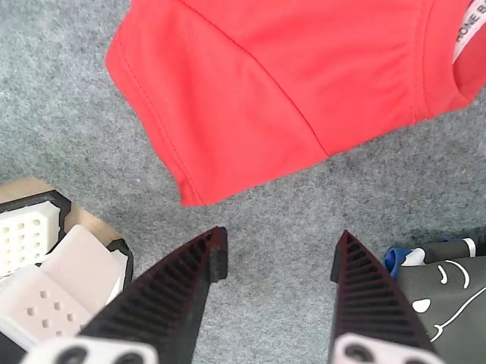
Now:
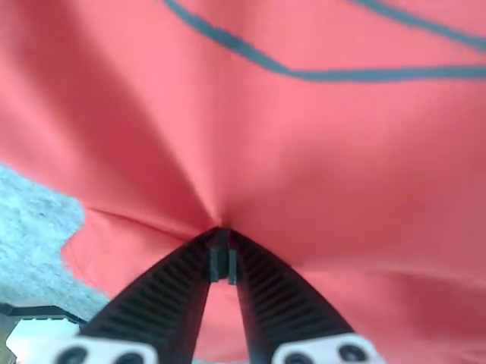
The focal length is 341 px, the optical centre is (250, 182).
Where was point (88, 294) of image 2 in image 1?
[88, 155]
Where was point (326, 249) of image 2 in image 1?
[301, 63]
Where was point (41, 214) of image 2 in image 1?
[81, 49]
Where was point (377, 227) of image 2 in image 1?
[331, 40]
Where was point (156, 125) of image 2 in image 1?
out of view
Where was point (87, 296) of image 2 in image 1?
[86, 157]
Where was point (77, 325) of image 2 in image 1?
[58, 206]
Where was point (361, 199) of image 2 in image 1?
[323, 17]
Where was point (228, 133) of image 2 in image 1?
out of view
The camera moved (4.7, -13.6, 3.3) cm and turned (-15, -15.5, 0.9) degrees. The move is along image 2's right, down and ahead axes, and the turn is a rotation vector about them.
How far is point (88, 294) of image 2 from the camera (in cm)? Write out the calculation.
Match in image 1: (88, 155)
Lens distortion: small
Corrected for the turn = (88, 155) rotated by (15, 15.5, -0.9) degrees = (184, 69)
Parallax in y = 69 - 294 = -225 px
Pixels from centre = 69 - 182 = -113 px
Depth = (focal length * move down - pixels from centre * move ahead) / parallax = (341 * (-13.6) - (-113) * 3.3) / (-225) = (-4637.6 - (-372.9)) / (-225) = -4264.7 / (-225) = 19.0 cm
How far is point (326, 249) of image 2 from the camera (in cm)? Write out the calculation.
Match in image 1: (301, 63)
Lens distortion: small
Corrected for the turn = (301, 63) rotated by (15, 15.5, -0.9) degrees = (415, -70)
Parallax in y = -70 - 249 = -319 px
Pixels from centre = -70 - 182 = -252 px
Depth = (focal length * move down - pixels from centre * move ahead) / parallax = (341 * (-13.6) - (-252) * 3.3) / (-319) = (-4637.6 - (-831.6)) / (-319) = -3806 / (-319) = 11.9 cm
